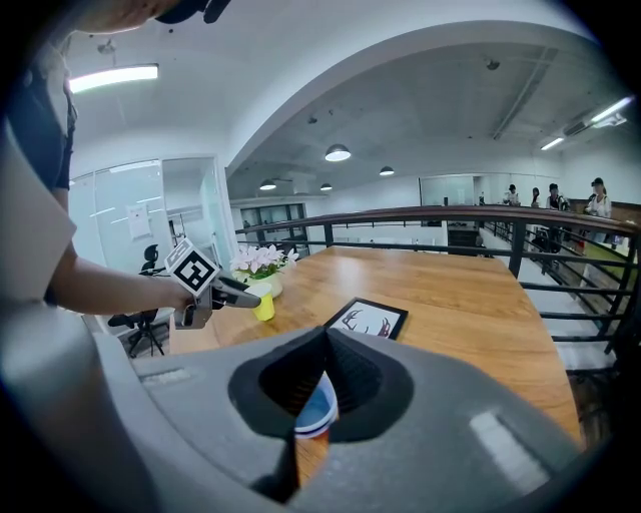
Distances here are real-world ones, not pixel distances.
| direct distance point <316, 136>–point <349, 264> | 4111 mm |
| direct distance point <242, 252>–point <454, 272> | 758 mm |
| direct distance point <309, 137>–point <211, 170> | 2563 mm |
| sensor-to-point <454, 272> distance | 469 mm |
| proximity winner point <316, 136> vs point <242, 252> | Point <242, 252> |
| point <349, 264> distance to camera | 717 mm |
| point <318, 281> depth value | 581 mm |
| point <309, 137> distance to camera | 3409 mm |
